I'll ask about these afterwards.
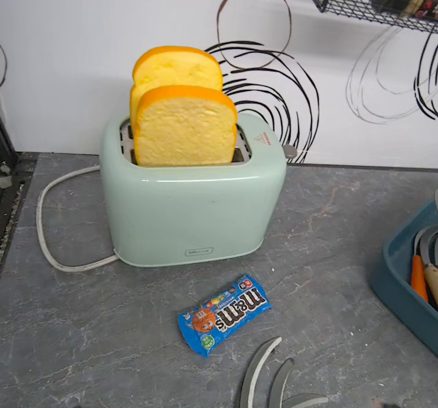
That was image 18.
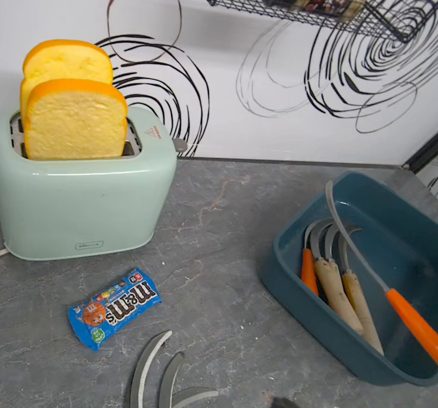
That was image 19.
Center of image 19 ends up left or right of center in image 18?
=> right
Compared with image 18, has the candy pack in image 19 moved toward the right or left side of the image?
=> left
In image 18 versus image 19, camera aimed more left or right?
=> left
